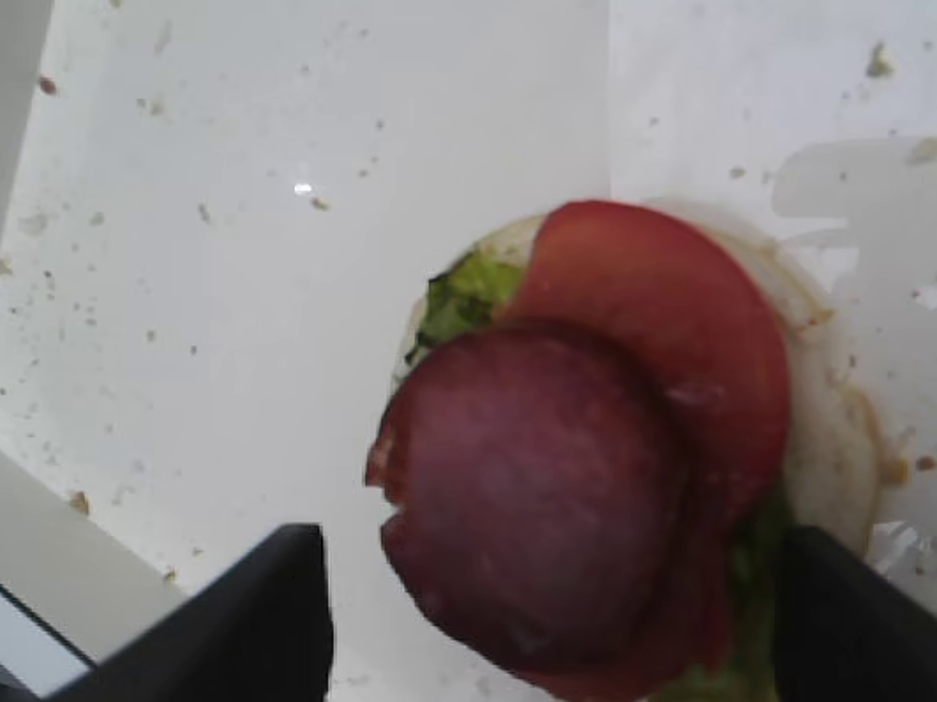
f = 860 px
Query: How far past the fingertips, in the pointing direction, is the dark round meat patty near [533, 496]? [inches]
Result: 0.6
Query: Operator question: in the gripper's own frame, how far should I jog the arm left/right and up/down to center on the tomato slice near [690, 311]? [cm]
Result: right by 2.1 / up by 3.3
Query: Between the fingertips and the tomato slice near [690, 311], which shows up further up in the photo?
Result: the tomato slice near [690, 311]
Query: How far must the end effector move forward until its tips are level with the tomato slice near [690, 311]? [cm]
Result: 2.4
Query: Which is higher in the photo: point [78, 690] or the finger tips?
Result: the finger tips
